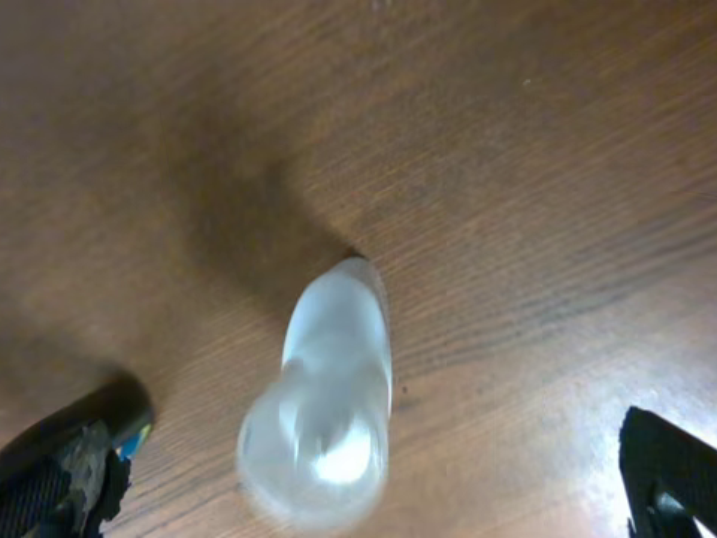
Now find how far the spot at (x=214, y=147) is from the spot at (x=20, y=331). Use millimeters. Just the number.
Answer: 141
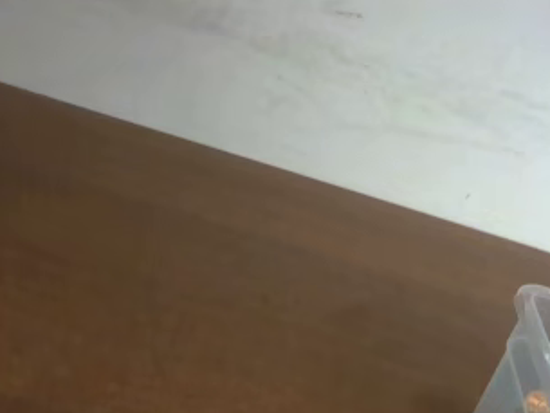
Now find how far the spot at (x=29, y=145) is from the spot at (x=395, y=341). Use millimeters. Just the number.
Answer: 356
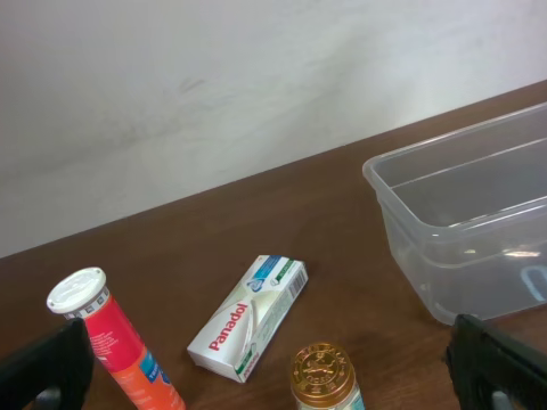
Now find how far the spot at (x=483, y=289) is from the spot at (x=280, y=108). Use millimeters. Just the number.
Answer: 414
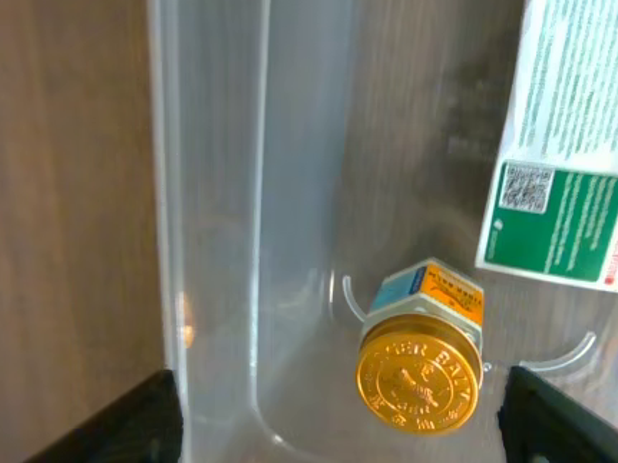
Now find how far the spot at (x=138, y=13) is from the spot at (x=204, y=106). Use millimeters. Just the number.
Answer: 47
